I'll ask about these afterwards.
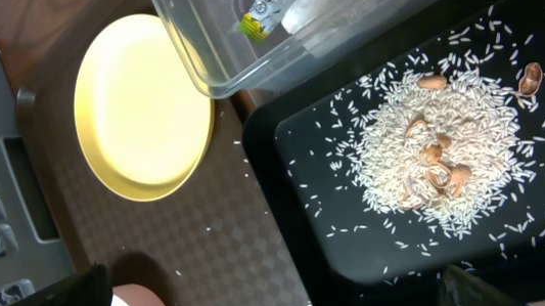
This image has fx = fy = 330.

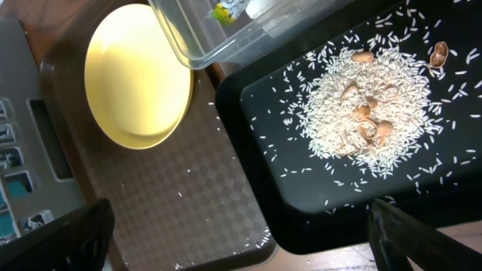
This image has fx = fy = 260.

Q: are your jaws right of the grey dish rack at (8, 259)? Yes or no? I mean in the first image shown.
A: Yes
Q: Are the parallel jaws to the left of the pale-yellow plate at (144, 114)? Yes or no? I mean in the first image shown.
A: No
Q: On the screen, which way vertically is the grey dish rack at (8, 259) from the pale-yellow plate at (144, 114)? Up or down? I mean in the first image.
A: Down
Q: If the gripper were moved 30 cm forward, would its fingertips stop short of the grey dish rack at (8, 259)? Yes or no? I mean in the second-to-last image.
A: No
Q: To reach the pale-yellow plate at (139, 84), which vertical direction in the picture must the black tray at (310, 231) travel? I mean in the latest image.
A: Up
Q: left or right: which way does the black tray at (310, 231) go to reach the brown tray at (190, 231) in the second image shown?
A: Left
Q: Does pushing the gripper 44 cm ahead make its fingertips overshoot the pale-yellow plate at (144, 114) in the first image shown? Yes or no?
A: Yes
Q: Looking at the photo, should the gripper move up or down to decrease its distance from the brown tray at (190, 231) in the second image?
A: Down
